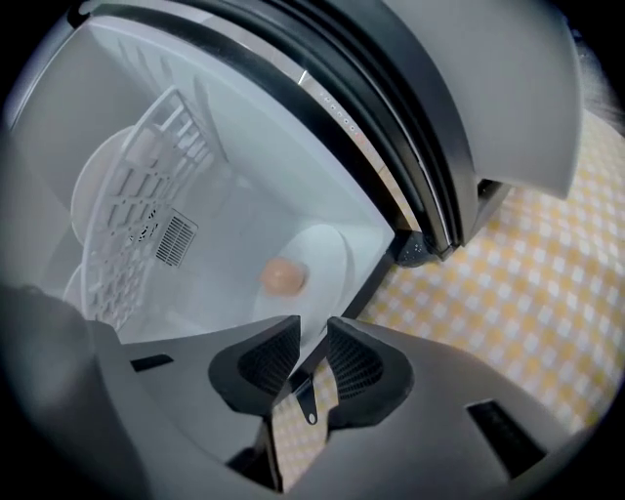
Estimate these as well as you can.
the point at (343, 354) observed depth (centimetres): 8.8
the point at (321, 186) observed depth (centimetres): 12.2
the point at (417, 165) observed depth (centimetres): 6.4
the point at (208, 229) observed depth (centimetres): 22.8
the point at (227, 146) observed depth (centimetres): 14.1
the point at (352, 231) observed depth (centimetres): 14.4
